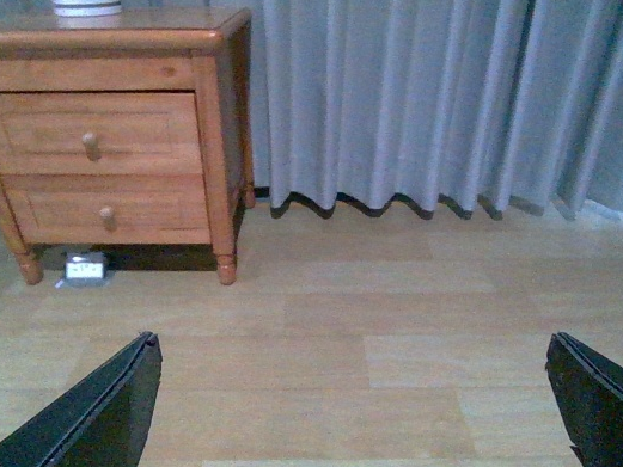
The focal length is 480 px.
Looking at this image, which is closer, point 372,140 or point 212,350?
point 212,350

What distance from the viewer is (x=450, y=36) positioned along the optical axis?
0.966 meters

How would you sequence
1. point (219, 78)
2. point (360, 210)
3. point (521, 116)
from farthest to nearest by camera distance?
point (360, 210), point (521, 116), point (219, 78)

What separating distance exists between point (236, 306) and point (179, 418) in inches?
11.11

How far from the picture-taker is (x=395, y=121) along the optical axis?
1.085 meters

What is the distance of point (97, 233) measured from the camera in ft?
2.998

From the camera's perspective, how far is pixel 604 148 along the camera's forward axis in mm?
1034

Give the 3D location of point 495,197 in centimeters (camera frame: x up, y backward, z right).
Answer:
(8.6, -114.3, 44.2)

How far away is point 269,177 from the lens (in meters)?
1.180

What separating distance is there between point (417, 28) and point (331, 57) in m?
0.188

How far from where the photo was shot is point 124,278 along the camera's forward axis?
1025 millimetres

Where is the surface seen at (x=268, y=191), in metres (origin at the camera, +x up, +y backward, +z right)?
(0.117, -1.336, -0.120)

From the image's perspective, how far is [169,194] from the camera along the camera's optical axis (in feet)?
2.866

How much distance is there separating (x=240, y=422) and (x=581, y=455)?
2.267ft

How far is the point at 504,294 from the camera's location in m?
1.003

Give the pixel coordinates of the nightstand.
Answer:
(96, 36)

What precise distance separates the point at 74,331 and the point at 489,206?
102.8 cm

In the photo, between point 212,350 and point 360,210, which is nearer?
point 212,350
